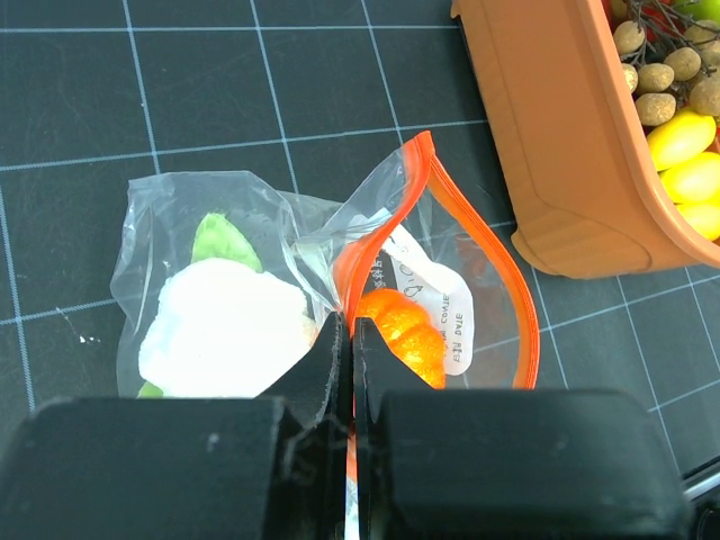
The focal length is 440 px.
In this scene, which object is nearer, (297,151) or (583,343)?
(297,151)

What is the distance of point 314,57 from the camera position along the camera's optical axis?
398mm

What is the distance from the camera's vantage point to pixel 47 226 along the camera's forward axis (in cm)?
30.7

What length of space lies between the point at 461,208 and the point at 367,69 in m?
0.282

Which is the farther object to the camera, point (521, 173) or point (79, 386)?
point (521, 173)

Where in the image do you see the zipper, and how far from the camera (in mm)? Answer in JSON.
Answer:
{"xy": [512, 282], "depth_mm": 199}

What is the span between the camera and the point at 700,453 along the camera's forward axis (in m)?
0.455

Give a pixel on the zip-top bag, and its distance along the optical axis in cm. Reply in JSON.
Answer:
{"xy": [170, 215], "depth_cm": 33.9}

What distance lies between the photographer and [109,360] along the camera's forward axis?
11.98 inches

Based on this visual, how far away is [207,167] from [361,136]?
137 millimetres

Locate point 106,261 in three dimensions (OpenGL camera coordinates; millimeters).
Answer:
(-183, 8, -315)

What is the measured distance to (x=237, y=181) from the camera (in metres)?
0.357

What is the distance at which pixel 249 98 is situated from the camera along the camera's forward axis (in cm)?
37.2

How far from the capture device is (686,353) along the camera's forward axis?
0.474m

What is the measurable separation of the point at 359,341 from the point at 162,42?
354 millimetres

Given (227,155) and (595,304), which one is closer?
(227,155)

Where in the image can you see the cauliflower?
(226, 331)

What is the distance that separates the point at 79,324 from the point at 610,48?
0.394m

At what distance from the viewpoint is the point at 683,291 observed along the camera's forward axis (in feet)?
1.605

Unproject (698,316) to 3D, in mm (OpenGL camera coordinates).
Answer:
(378, -50, -489)
